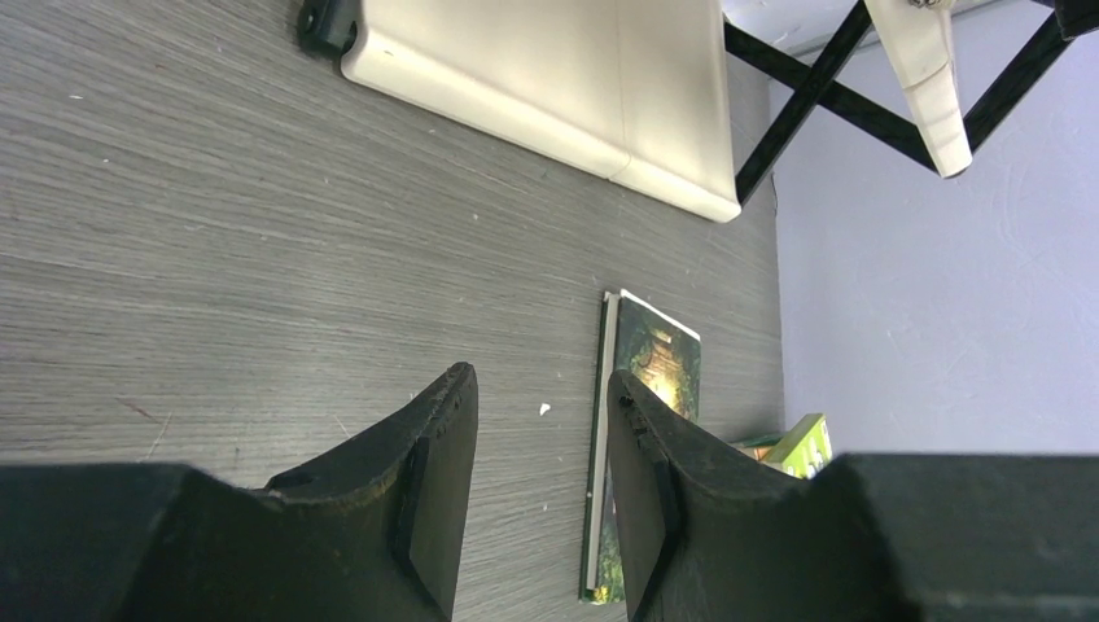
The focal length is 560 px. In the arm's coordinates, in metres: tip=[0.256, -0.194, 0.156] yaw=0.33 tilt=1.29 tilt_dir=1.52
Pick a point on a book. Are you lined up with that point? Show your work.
Book: pixel (651, 346)
Going straight down, the gripper lands at: (277, 403)
Offset right in the image: about 0.289 m
Offset up in the image: about 0.062 m
Image right, in the arm's axes = (cos(yaw), sin(yaw)) = (cos(0.33), sin(0.33)) = (0.946, 0.324)
Image up, in the arm's axes = (-sin(yaw), cos(yaw)) = (-0.324, 0.946)
Move = offset right * image right + offset up * image up = 0.289 * (0.946, 0.324) + 0.062 * (-0.324, 0.946) = (0.253, 0.152) m
Goal = tip + move = (0.256, -0.194) + (0.253, 0.152) = (0.509, -0.042) m
Distance to move = sqrt(0.253^2 + 0.152^2) = 0.295 m
Lined up (within 0.02 m)? 0.295 >= 0.02, so no
